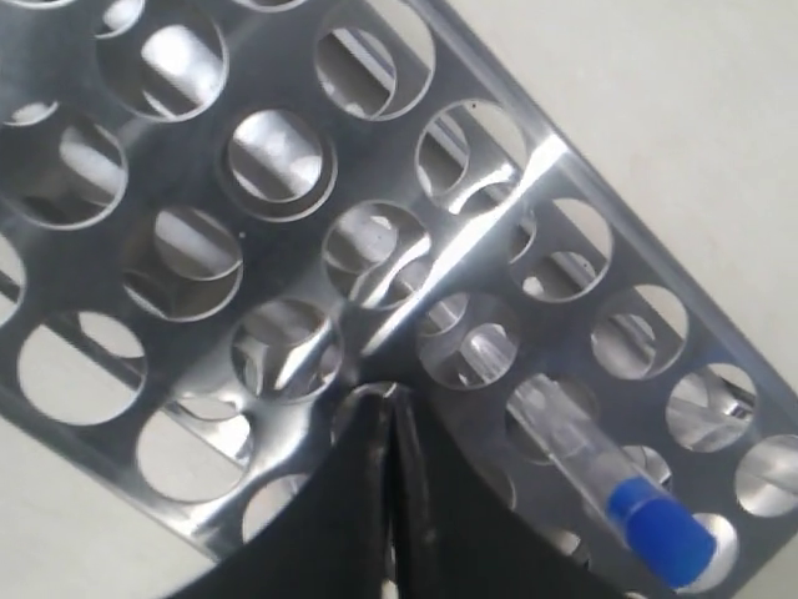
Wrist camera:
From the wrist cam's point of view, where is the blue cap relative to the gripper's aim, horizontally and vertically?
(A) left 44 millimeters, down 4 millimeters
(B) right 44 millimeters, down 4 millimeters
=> (B) right 44 millimeters, down 4 millimeters
